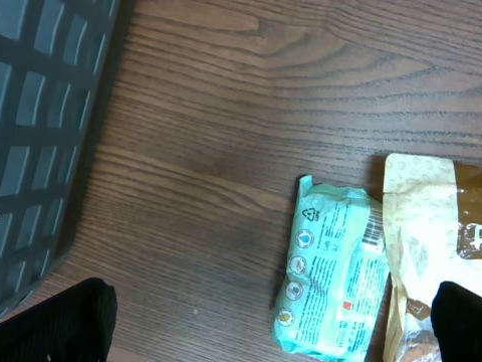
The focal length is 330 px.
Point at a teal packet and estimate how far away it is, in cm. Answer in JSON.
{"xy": [331, 293], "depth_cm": 22.6}
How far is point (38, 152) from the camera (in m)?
0.17
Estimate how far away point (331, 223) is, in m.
0.23
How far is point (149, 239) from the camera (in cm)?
26.1
